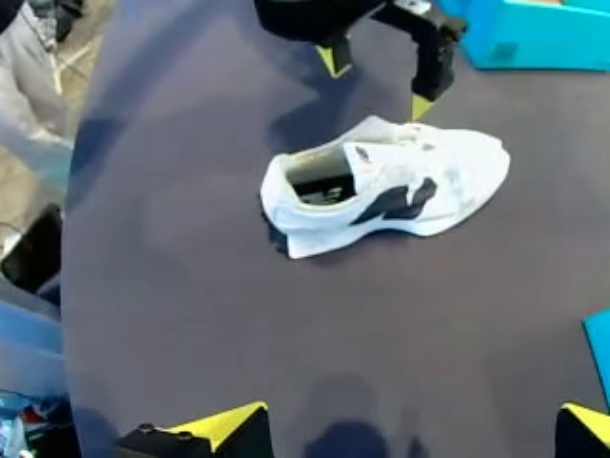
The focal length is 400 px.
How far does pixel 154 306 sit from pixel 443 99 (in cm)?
47.0

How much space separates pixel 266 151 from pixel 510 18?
37.9 cm

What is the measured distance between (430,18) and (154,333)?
41.7cm

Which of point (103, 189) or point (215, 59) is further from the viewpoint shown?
point (215, 59)

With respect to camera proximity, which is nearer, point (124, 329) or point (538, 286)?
point (538, 286)

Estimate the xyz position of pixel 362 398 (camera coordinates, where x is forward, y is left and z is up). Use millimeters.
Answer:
(387, -53, -175)

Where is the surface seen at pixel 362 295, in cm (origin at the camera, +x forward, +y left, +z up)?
(43.0, -6.2, -7.3)

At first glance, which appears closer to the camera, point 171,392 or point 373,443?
point 373,443

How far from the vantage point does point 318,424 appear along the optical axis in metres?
0.38

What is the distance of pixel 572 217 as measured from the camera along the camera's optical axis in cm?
44.0

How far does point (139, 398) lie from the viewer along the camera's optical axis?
16.12 inches

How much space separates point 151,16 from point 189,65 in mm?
216

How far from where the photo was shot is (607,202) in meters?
0.44

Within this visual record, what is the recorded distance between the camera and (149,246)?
1.579 ft

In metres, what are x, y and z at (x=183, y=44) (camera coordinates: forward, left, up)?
(0.626, 0.229, 0.315)

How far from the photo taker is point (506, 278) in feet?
1.38

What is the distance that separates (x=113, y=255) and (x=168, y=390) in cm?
18.5

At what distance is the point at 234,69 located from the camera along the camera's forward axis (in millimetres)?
584

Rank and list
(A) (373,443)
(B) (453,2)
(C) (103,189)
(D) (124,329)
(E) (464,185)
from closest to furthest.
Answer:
(A) (373,443) → (E) (464,185) → (D) (124,329) → (C) (103,189) → (B) (453,2)

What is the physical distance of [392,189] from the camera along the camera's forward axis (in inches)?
14.98

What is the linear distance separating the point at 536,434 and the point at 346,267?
0.954ft

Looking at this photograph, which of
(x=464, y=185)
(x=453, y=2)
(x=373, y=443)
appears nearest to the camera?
(x=373, y=443)

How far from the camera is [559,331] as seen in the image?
386 mm
